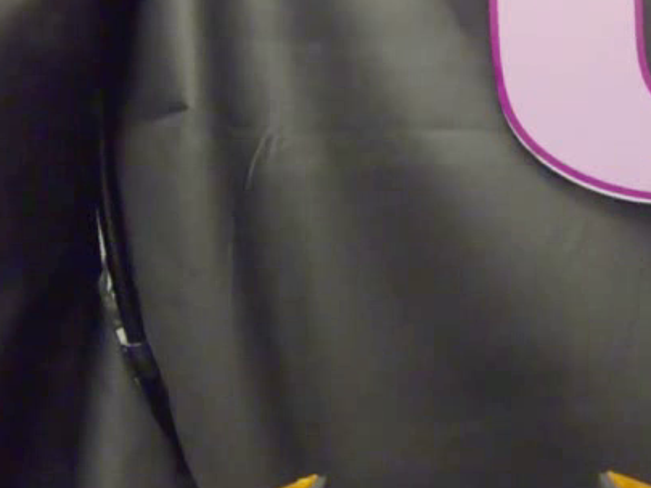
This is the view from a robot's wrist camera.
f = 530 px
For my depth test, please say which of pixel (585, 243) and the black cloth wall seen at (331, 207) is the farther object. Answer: The black cloth wall seen at (331, 207).
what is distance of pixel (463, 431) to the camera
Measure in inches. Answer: Close to 14.6 in.
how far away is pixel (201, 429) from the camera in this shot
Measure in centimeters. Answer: Around 37.7 cm.
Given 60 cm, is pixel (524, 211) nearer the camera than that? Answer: yes
